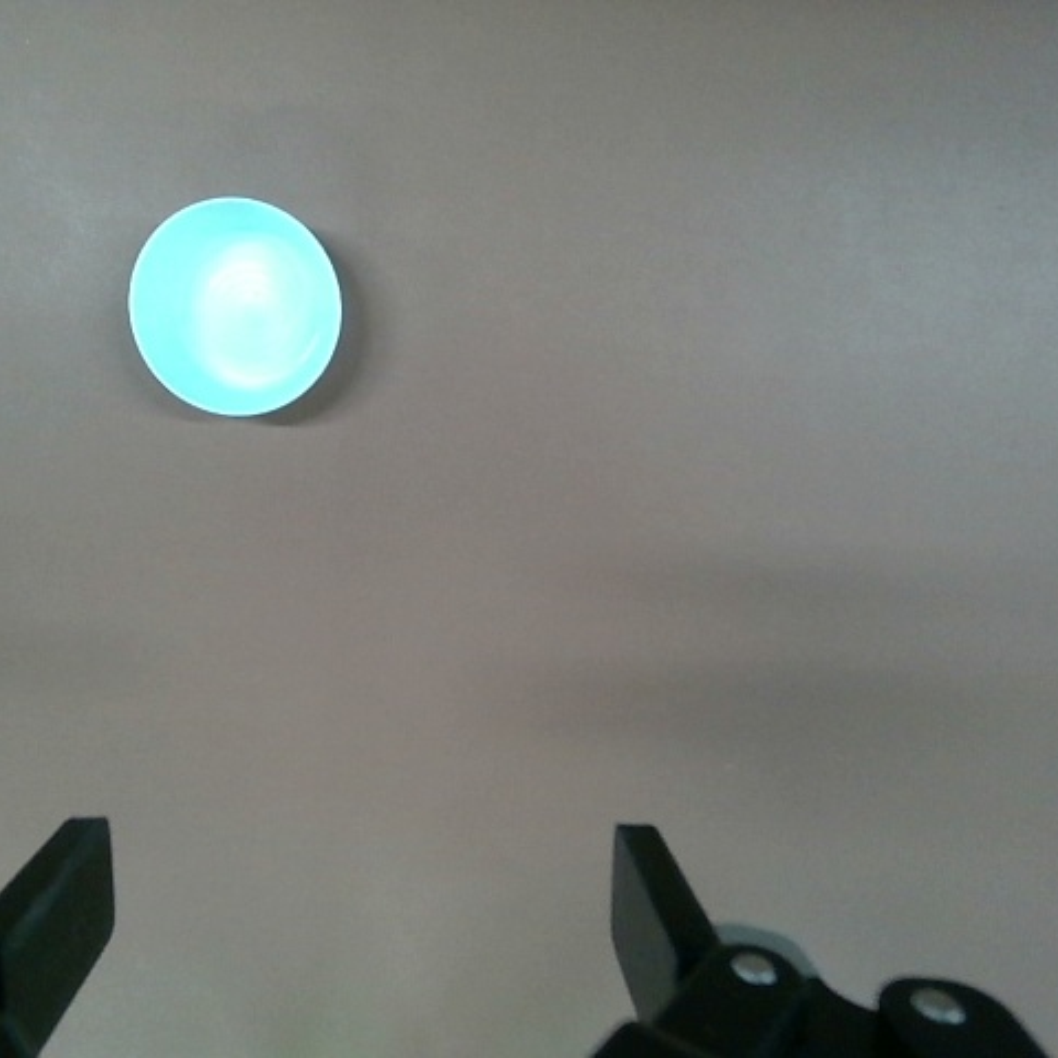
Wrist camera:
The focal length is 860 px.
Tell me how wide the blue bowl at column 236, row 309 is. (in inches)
4.8 in
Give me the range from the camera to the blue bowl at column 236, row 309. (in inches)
19.9 in
